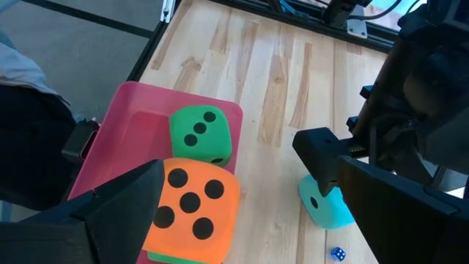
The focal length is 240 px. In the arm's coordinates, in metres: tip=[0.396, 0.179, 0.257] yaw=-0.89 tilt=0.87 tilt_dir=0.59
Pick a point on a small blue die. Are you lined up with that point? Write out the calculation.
Small blue die: pixel (335, 252)
Where the gripper would land if it went straight down: (232, 213)
Error right in the image: about 0.171 m
Error up in the image: about -0.023 m
Image right, in the arm's axes = (cos(yaw), sin(yaw)) = (cos(-0.89), sin(-0.89)) = (0.629, -0.777)
Image up, in the arm's axes = (-sin(yaw), cos(yaw)) = (0.777, 0.629)
Move = error right * image right + error up * image up = 0.171 * (0.629, -0.777) + (-0.023) * (0.777, 0.629) = (0.090, -0.147) m
New position = tip + move = (0.396, 0.179) + (0.090, -0.147) = (0.486, 0.032) m
Distance to move = sqrt(0.090^2 + (-0.147)^2) = 0.172 m
Lined up (within 0.02 m)? 0.172 >= 0.02, so no
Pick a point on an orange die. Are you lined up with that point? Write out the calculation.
Orange die: pixel (189, 235)
Where the gripper would land if it went straight down: (232, 213)
Error right in the image: about -0.034 m
Error up in the image: about -0.019 m
Image right, in the arm's axes = (cos(yaw), sin(yaw)) = (cos(-0.89), sin(-0.89)) = (0.629, -0.777)
Image up, in the arm's axes = (-sin(yaw), cos(yaw)) = (0.777, 0.629)
Move = error right * image right + error up * image up = -0.034 * (0.629, -0.777) + (-0.019) * (0.777, 0.629) = (-0.036, 0.014) m
New position = tip + move = (0.396, 0.179) + (-0.036, 0.014) = (0.360, 0.193) m
Distance to move = sqrt((-0.036)^2 + 0.014^2) = 0.039 m
Lined up (within 0.02 m)? 0.039 >= 0.02, so no
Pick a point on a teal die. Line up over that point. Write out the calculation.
Teal die: pixel (326, 208)
Where the gripper would land if it went straight down: (232, 213)
Error right in the image: about 0.137 m
Error up in the image: about 0.028 m
Image right, in the arm's axes = (cos(yaw), sin(yaw)) = (cos(-0.89), sin(-0.89)) = (0.629, -0.777)
Image up, in the arm's axes = (-sin(yaw), cos(yaw)) = (0.777, 0.629)
Move = error right * image right + error up * image up = 0.137 * (0.629, -0.777) + 0.028 * (0.777, 0.629) = (0.108, -0.089) m
New position = tip + move = (0.396, 0.179) + (0.108, -0.089) = (0.504, 0.090) m
Distance to move = sqrt(0.108^2 + (-0.089)^2) = 0.140 m
Lined up before the move (within 0.02 m)? 0.140 >= 0.02, so no
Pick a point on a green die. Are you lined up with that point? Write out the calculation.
Green die: pixel (199, 128)
Where the gripper would land if it went straight down: (232, 213)
Error right in the image: about -0.037 m
Error up in the image: about 0.118 m
Image right, in the arm's axes = (cos(yaw), sin(yaw)) = (cos(-0.89), sin(-0.89)) = (0.629, -0.777)
Image up, in the arm's axes = (-sin(yaw), cos(yaw)) = (0.777, 0.629)
Move = error right * image right + error up * image up = -0.037 * (0.629, -0.777) + 0.118 * (0.777, 0.629) = (0.068, 0.103) m
New position = tip + move = (0.396, 0.179) + (0.068, 0.103) = (0.464, 0.282) m
Distance to move = sqrt(0.068^2 + 0.103^2) = 0.123 m
Lined up (within 0.02 m)? 0.123 >= 0.02, so no
